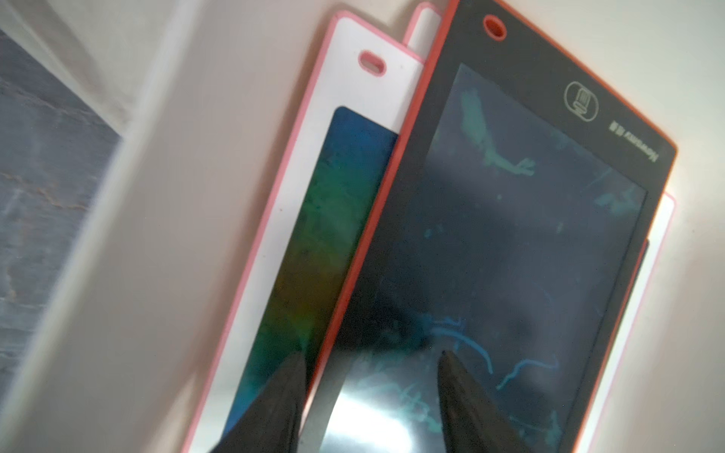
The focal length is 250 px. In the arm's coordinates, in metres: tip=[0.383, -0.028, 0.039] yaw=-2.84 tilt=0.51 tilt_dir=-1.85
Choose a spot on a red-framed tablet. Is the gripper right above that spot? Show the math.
Red-framed tablet: pixel (504, 239)
Spot straight below the gripper: (364, 364)
Offset right in the image ~ 0.061 m
Offset up in the image ~ 0.043 m
Image right, in the arm's axes = (cos(yaw), sin(yaw)) = (cos(-2.84), sin(-2.84)) = (-0.955, -0.297)
Image up, in the arm's axes = (-sin(yaw), cos(yaw)) = (0.297, -0.955)
Move = offset right * image right + offset up * image up = 0.061 * (-0.955, -0.297) + 0.043 * (0.297, -0.955) = (-0.045, -0.059) m
Goal = tip + move = (0.383, -0.028) + (-0.045, -0.059) = (0.338, -0.087) m
Distance to move = sqrt((-0.045)**2 + (-0.059)**2) = 0.074 m
Lined up (within 0.02 m)? 0.074 >= 0.02, so no
